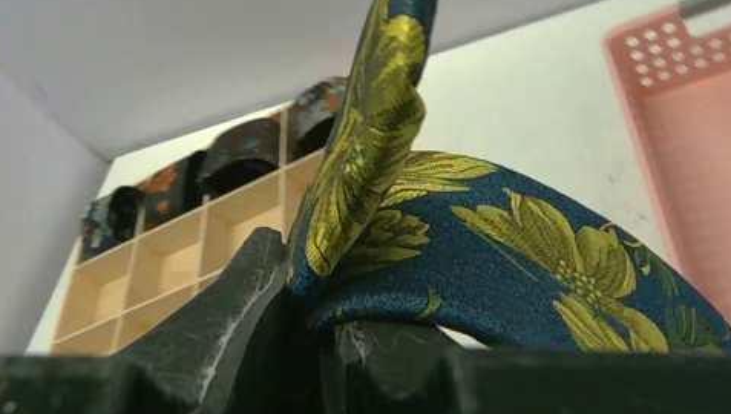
A string stretched from the point at (45,114) to the point at (201,350) would measure 41.9 inches.
The point at (552,129) lies at a distance from the point at (25,177) of about 30.0 inches.
Seen from the camera, the point at (201,350) lies at a depth of 3.1 inches.
Along the camera's viewing axis, the point at (547,161) is 25.1 inches out.
